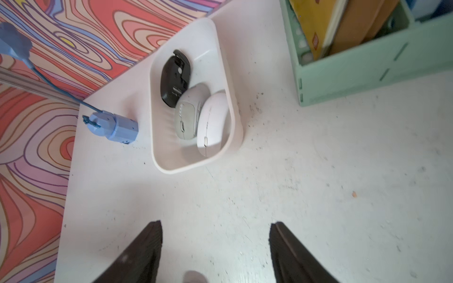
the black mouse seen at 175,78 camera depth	32.4 centimetres.
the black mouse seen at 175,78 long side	10.7 centimetres.
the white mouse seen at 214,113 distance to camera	27.0 centimetres.
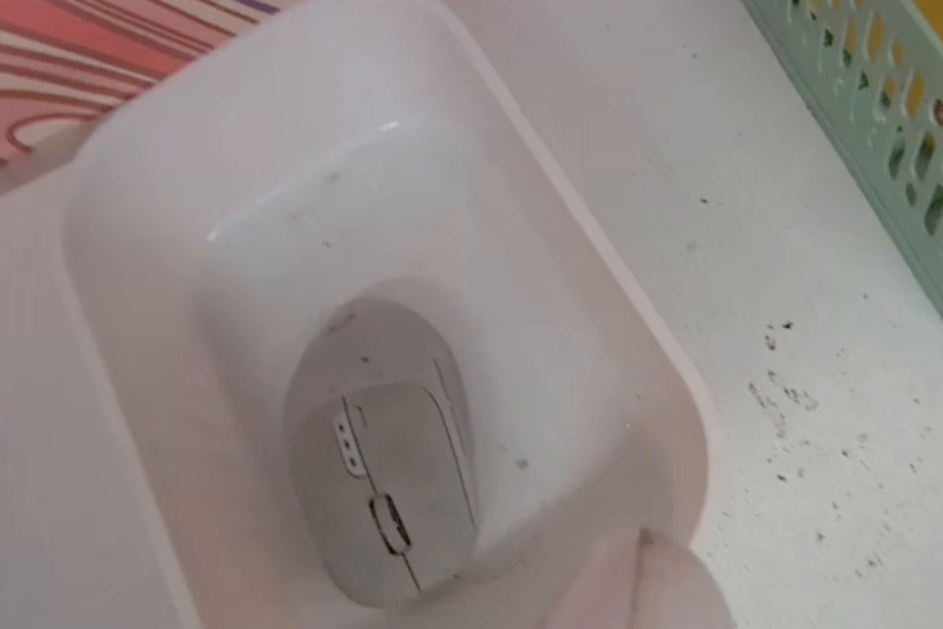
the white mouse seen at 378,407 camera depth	28.7 centimetres.
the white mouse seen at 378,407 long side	10.4 centimetres.
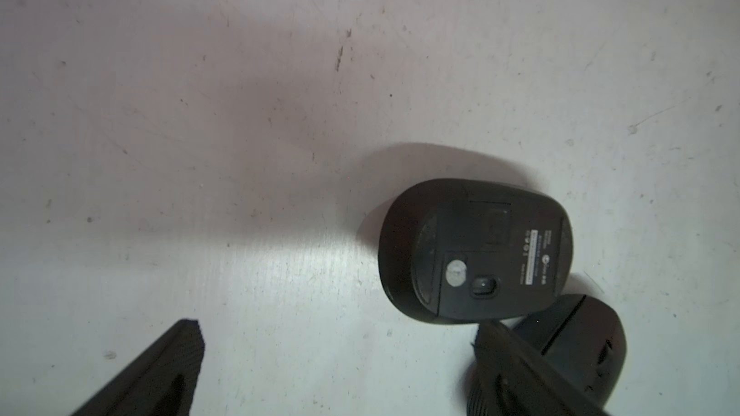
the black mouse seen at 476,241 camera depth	12.9 centimetres.
